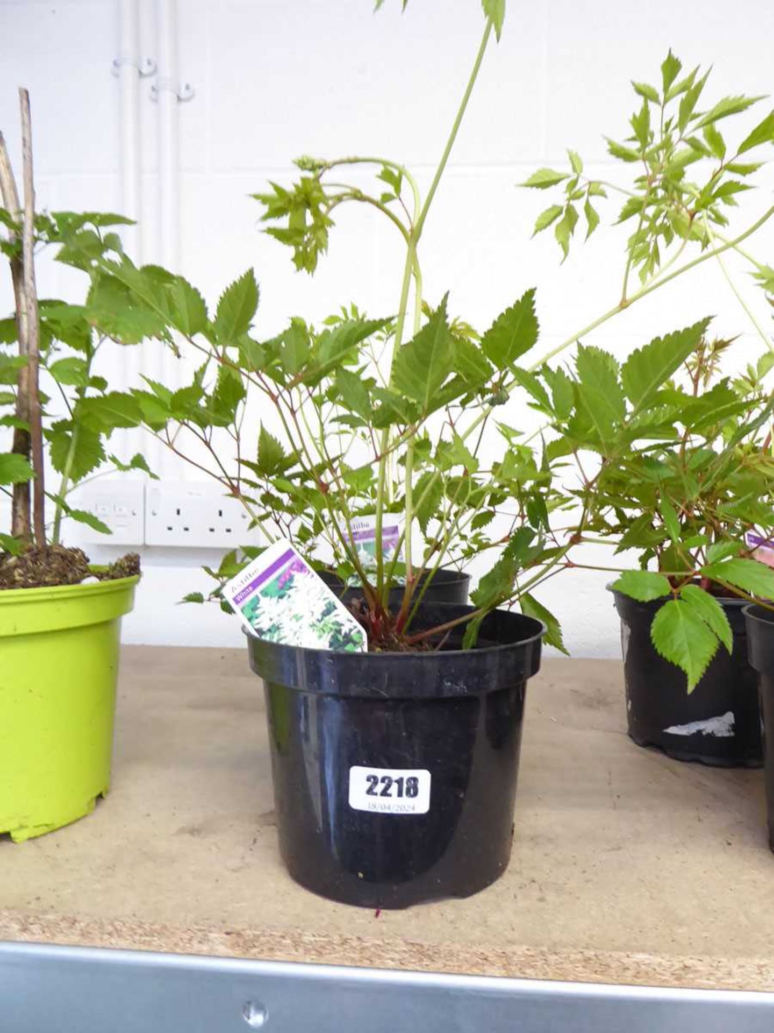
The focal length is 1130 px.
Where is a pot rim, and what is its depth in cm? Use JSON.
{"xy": [429, 654], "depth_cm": 65.2}
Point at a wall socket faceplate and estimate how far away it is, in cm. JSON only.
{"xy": [194, 516], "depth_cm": 150.8}
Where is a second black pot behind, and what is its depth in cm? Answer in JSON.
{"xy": [697, 710], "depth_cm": 94.3}
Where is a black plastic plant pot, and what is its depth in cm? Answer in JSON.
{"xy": [399, 761], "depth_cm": 67.1}
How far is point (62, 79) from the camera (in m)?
1.522
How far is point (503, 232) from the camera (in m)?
1.491
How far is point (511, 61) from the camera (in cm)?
145.4
